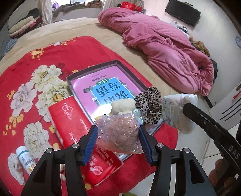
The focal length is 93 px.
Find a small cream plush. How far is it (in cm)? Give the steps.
Location: (123, 106)
Edges: (111, 107), (135, 105)
Size in the image = sqrt((135 - 111)**2 + (107 - 105)**2) = 24 px
Physical size ~ 6.0 cm
Depth = focal length * physical size / size in the image = 93 * 6.0 / 24 = 23.2 cm
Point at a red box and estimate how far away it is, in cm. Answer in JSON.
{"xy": [78, 128], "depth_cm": 15.5}
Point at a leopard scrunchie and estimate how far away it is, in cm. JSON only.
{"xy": [149, 107], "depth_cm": 25.1}
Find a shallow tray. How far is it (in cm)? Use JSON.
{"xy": [93, 68], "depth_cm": 32.7}
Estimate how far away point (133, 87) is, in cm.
35.0
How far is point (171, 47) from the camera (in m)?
0.404
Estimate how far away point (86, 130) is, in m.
0.159
